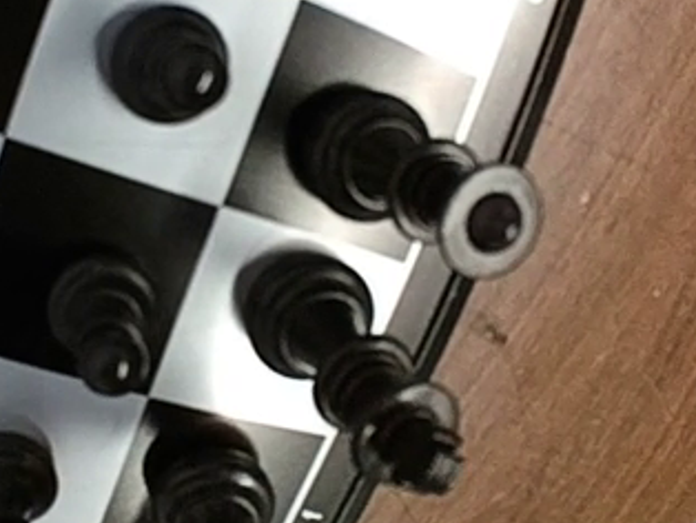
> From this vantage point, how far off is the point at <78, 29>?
89 mm.
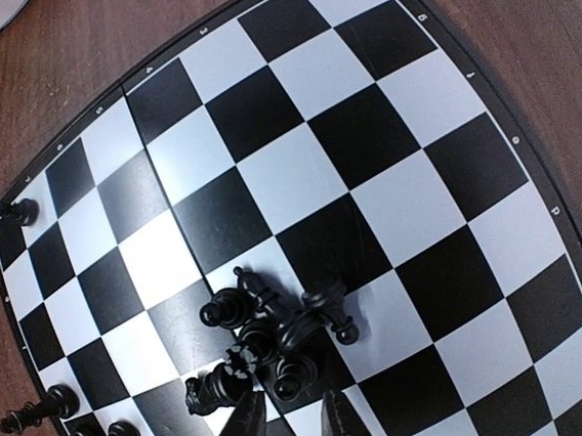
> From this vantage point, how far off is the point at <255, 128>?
132 mm.
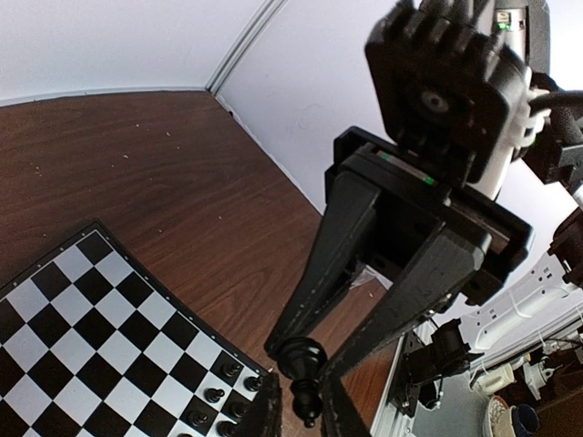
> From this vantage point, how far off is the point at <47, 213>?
266 mm.
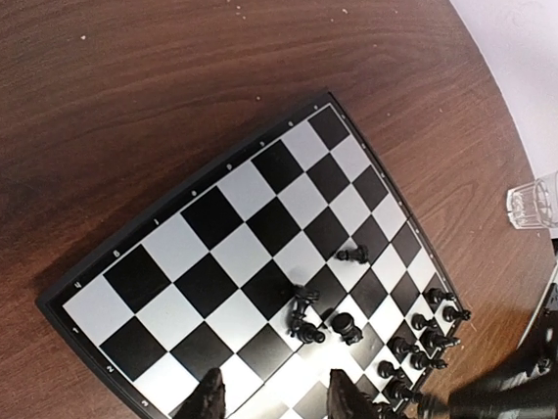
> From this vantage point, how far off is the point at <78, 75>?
200 mm.
